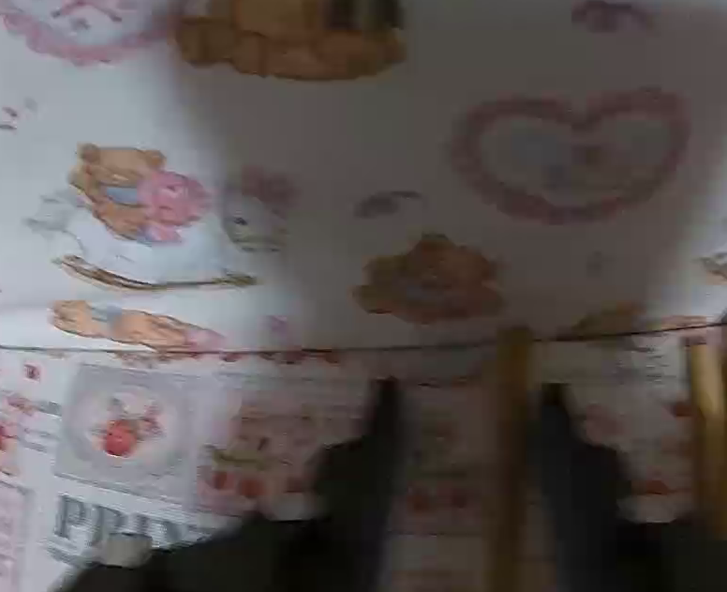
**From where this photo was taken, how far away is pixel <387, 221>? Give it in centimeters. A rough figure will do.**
10 cm

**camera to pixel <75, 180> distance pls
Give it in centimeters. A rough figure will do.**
9 cm

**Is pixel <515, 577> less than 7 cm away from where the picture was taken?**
no

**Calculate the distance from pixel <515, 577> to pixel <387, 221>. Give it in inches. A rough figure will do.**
3 in

